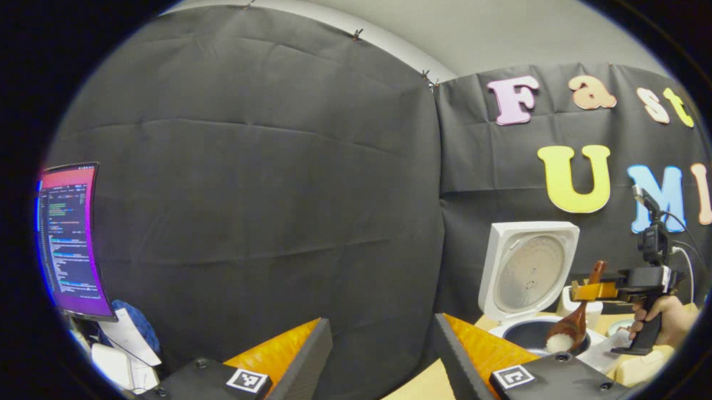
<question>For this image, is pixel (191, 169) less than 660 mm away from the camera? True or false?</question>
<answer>true</answer>
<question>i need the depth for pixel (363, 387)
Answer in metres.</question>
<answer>0.741 m</answer>
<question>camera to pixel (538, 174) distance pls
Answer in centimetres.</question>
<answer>76.4 cm</answer>
